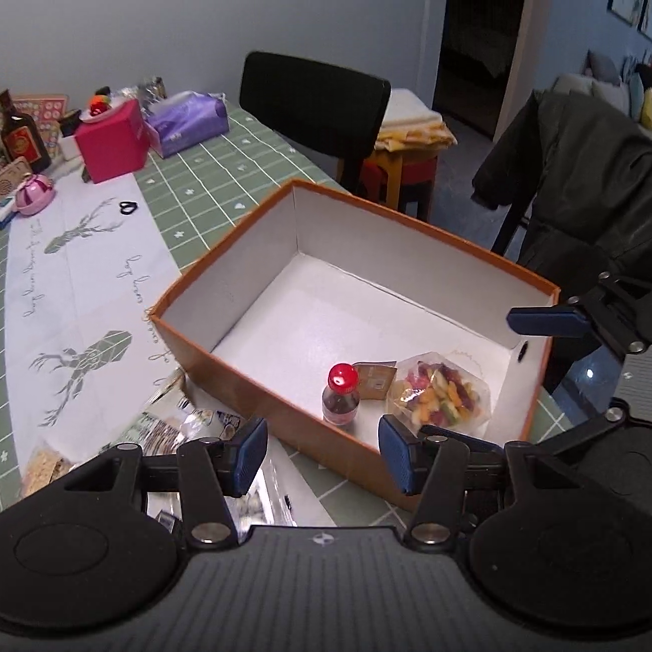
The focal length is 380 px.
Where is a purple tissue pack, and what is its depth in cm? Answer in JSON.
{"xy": [188, 123], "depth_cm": 60.2}
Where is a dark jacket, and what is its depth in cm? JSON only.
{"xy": [607, 191], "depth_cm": 47.3}
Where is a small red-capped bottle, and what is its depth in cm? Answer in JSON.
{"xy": [341, 396], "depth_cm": 27.6}
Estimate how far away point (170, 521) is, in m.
0.28
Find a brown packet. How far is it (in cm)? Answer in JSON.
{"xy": [374, 380], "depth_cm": 32.1}
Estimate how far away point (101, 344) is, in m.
0.40
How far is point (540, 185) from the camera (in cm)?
56.1
